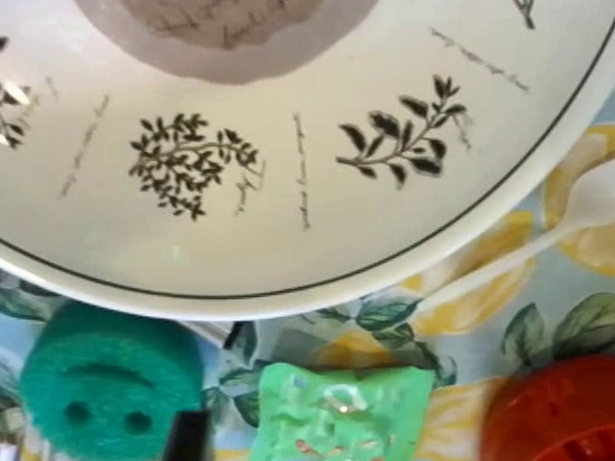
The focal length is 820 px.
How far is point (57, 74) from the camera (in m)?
0.359
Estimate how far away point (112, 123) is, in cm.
36.9
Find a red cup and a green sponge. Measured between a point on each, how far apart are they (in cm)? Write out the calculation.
Red cup: at (570, 424), depth ≈ 41.2 cm
Green sponge: at (108, 380), depth ≈ 43.0 cm
Difference across the image ≈ 23.7 cm
Depth difference = 43.0 - 41.2 = 1.8 cm
Total distance = √(difference across the image² + depth difference²) = √(23.7² + 1.8²) = 23.8 cm
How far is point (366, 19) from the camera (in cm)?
34.2
